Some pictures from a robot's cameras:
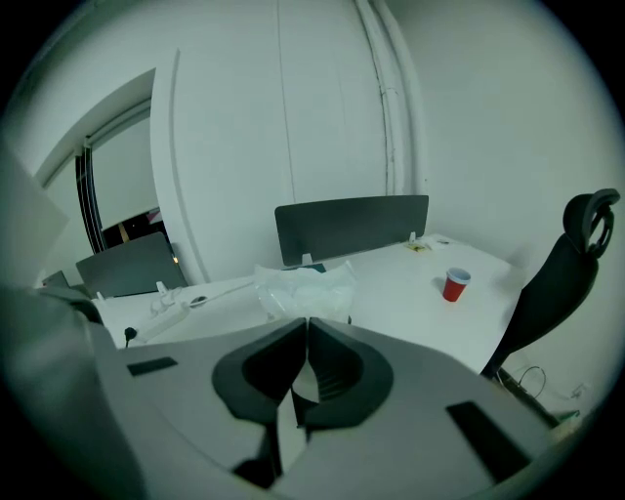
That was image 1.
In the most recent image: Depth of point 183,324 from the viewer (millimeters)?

about 337 mm

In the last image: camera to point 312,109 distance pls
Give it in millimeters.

about 500 mm

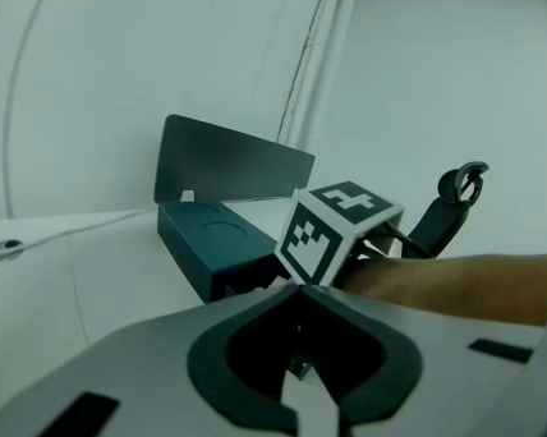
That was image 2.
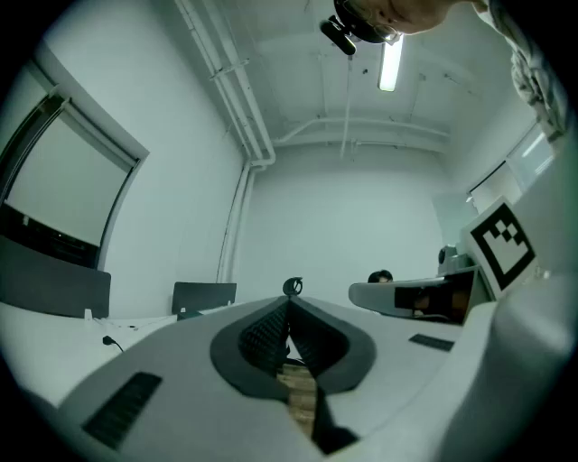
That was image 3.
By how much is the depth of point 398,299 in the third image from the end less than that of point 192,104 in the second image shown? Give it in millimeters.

157 mm

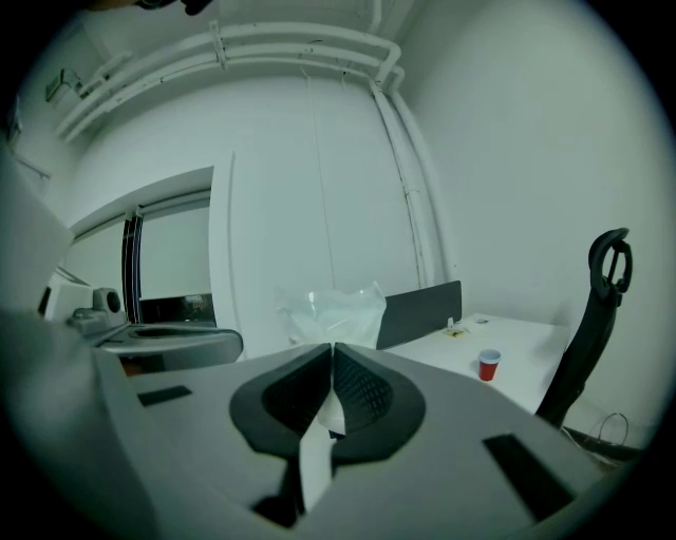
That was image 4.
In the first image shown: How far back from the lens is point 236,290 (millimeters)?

about 493 mm

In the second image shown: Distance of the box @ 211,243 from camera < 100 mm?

no

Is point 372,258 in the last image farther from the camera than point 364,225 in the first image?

yes

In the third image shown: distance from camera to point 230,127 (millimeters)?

about 1493 mm

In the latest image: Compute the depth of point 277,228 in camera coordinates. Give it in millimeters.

about 725 mm

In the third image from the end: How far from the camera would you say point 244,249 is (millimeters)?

about 320 mm

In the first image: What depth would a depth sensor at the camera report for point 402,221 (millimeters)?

about 676 mm

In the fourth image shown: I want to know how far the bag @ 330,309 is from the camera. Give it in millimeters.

about 131 mm

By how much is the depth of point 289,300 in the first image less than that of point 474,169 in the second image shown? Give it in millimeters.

295 mm

